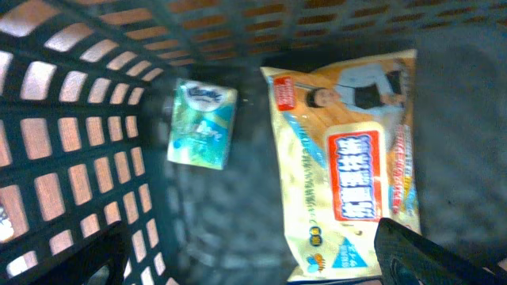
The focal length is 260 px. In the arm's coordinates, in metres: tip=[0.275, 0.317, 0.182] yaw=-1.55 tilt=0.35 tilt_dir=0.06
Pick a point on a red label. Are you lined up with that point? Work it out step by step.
Red label: pixel (283, 84)
Going straight down, the gripper lands at: (256, 159)
Error right in the image ≈ 0.023 m
Error up in the image ≈ 0.070 m
Image right, in the arm's axes = (cos(yaw), sin(yaw)) = (cos(-1.55), sin(-1.55)) = (0.021, -1.000)
Image up, in the arm's axes = (-sin(yaw), cos(yaw)) = (1.000, 0.021)
Move = error right * image right + error up * image up = 0.023 * (0.021, -1.000) + 0.070 * (1.000, 0.021) = (0.070, -0.022) m
Target = tip + move = (0.275, 0.317) + (0.070, -0.022) = (0.345, 0.295) m
Distance to move = sqrt(0.070^2 + (-0.022)^2) = 0.073 m
Lined up (within 0.02 m)? 0.073 >= 0.02, so no
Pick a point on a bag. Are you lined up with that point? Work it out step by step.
Bag: pixel (342, 105)
Going straight down, the gripper lands at: (256, 159)
Error right in the image ≈ 0.072 m
Error up in the image ≈ 0.052 m
Image right, in the arm's axes = (cos(yaw), sin(yaw)) = (cos(-1.55), sin(-1.55)) = (0.021, -1.000)
Image up, in the arm's axes = (-sin(yaw), cos(yaw)) = (1.000, 0.021)
Move = error right * image right + error up * image up = 0.072 * (0.021, -1.000) + 0.052 * (1.000, 0.021) = (0.054, -0.071) m
Target = tip + move = (0.275, 0.317) + (0.054, -0.071) = (0.329, 0.246) m
Distance to move = sqrt(0.054^2 + (-0.071)^2) = 0.089 m
Lined up (within 0.02 m)? 0.089 >= 0.02, so no
